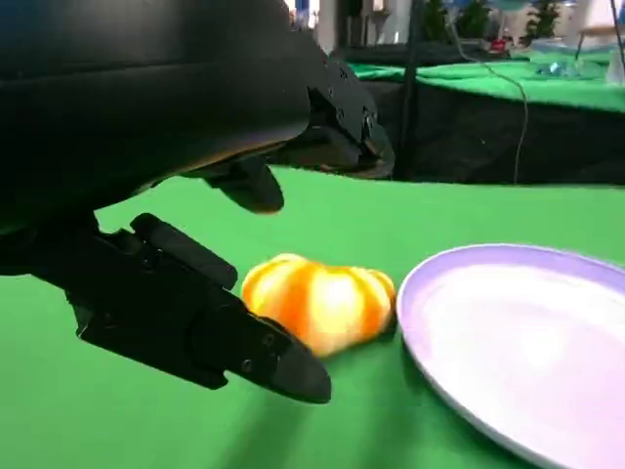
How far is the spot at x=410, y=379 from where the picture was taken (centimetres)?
22.7

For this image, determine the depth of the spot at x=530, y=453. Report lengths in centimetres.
16.1

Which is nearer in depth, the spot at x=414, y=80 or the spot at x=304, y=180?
spot at x=304, y=180

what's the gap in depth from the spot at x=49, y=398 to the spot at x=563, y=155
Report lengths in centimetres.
59.9

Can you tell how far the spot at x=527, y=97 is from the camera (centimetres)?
79.1

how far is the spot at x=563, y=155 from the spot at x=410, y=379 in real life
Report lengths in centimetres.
80.2

